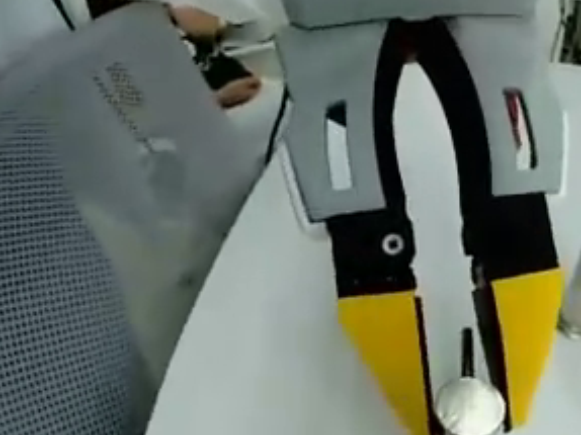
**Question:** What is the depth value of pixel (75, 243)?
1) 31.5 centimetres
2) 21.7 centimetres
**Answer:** 2)

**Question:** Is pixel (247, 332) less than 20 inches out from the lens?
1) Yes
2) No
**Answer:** 1)

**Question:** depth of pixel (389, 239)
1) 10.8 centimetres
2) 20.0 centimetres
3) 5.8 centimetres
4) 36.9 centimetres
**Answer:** 1)

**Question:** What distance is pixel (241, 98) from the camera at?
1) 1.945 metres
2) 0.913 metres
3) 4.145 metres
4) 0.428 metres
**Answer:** 2)

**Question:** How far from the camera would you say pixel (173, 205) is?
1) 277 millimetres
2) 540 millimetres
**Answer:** 1)

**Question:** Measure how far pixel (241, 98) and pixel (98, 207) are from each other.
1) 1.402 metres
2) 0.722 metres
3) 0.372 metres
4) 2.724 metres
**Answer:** 2)

